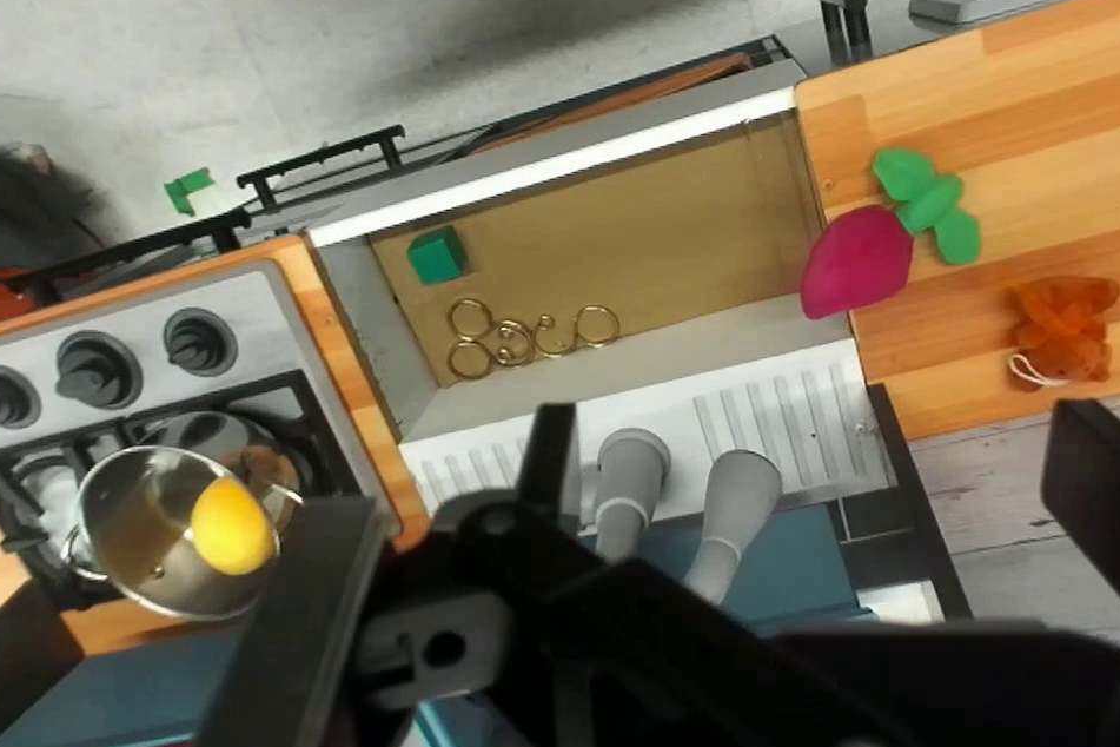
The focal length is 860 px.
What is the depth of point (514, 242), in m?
0.653
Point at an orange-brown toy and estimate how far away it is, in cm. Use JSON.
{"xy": [1064, 354], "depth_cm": 49.5}
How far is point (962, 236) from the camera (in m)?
0.499
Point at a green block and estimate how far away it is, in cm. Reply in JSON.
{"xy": [435, 253], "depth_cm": 63.9}
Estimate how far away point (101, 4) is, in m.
1.084
